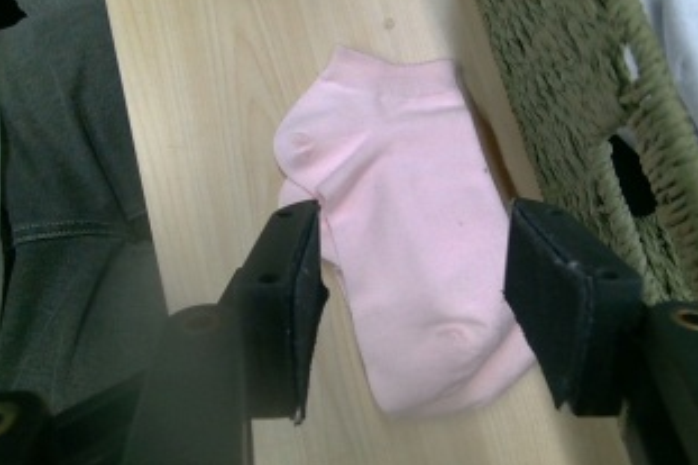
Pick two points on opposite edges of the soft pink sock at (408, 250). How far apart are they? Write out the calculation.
Actual span: about 18.1 cm
Opposite edges: (336, 49), (464, 406)
Span in the image = sqrt((464 - 336)^2 + (406 - 49)^2) = 379 px
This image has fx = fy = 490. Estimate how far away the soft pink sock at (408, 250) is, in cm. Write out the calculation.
Distance from the camera = focal length * actual span / span in the image = 490 * 18.1 / 379 = 23.4 cm
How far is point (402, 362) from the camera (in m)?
0.20
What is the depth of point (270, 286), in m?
0.07
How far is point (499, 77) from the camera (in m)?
0.24
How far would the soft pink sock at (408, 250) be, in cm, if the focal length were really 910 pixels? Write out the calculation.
Distance from the camera = focal length * actual span / span in the image = 910 * 18.1 / 379 = 43.5 cm
